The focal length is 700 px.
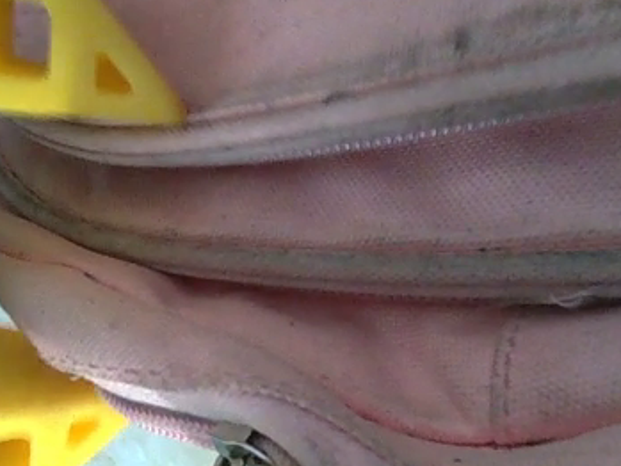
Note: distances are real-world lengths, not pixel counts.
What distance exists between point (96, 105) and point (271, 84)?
0.089 ft

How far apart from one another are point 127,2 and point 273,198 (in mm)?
47

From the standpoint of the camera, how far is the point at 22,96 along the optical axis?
3.78 inches

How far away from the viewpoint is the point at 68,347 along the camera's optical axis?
101 millimetres

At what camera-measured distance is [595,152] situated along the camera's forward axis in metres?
0.10

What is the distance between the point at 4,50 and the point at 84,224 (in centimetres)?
3.7

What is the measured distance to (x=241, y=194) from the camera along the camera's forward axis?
11.6 centimetres

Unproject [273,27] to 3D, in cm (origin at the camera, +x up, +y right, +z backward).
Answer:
(3.3, -0.6, -11.5)

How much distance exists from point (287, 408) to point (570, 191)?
0.155 feet

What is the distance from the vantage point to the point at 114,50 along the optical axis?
0.336 ft

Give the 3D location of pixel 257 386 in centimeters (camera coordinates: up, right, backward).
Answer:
(-2.1, -0.7, -9.5)

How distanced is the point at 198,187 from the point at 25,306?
1.37 inches

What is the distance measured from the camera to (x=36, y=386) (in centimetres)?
11.2

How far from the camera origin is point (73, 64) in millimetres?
99

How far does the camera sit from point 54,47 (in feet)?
0.32

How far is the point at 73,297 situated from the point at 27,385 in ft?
0.06

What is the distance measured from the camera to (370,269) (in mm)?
106

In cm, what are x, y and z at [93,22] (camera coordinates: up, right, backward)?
(3.0, -3.1, -10.1)
